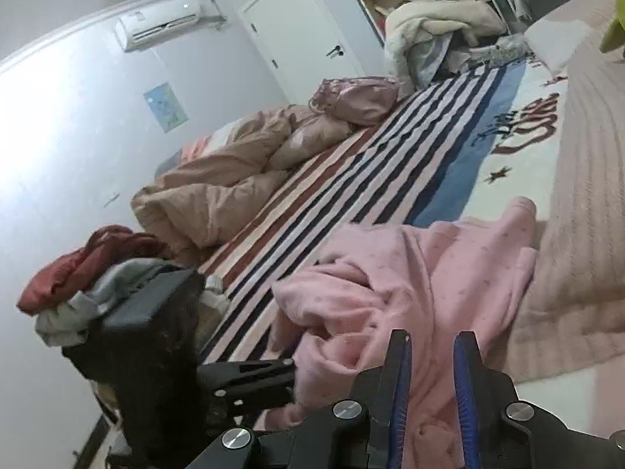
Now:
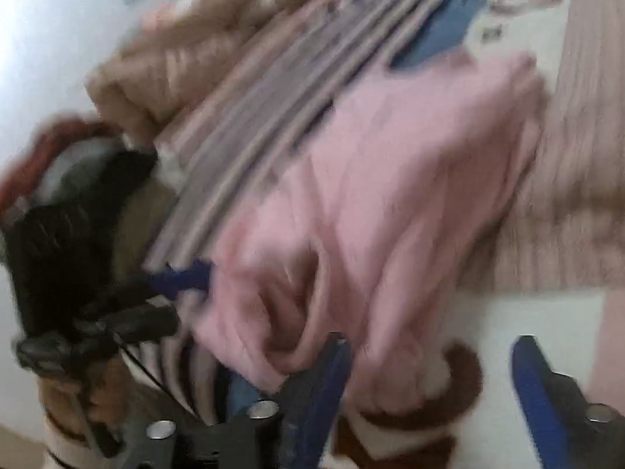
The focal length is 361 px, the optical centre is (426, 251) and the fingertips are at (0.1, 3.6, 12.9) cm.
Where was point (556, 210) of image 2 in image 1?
[551, 311]
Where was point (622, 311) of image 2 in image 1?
[611, 379]
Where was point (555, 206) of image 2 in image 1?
[549, 308]
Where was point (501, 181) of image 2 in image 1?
[509, 296]
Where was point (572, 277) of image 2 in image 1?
[569, 361]
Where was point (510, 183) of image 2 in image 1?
[516, 298]
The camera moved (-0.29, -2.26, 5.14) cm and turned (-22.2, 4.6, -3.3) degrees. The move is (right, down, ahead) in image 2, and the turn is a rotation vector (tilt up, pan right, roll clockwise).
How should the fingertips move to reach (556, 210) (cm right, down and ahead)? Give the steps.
In image 1: (551, 311)
Lens distortion: small
Without the rotation = (551, 311) rotated by (22.2, -4.6, 3.3) degrees = (520, 176)
Disparity in x = 520 - 556 = -36 px
Pixels from centre = 520 - 426 = 94 px
Depth = (focal length × move right - pixels from centre × move ahead) / disparity = (361 × (-0.29) - 94 × 5.14) / (-36) = (-104.69 - 483.16) / (-36) = -587.85 / (-36) = 16.3 cm
Right of the camera ≈ 6.2 cm
Down from the camera ≈ -1.9 cm
From the fingertips = (right, down, depth) - fingertips = (6.2, -1.9, 16.3) - (0.1, 3.6, 12.9) = (6.1, -5.5, 3.4) cm
Between the fingers? no
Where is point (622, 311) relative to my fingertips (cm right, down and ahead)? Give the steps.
In image 1: (611, 379)
Lens distortion: too large to triangulate
Estimated depth ≈ 14.3 cm
Right of the camera ≈ 8.8 cm
Down from the camera ≈ 2.7 cm
From the fingertips = (right, down, depth) - fingertips = (8.8, 2.7, 14.3) - (0.1, 3.6, 12.9) = (8.7, -0.9, 1.4) cm
Between the fingers? no
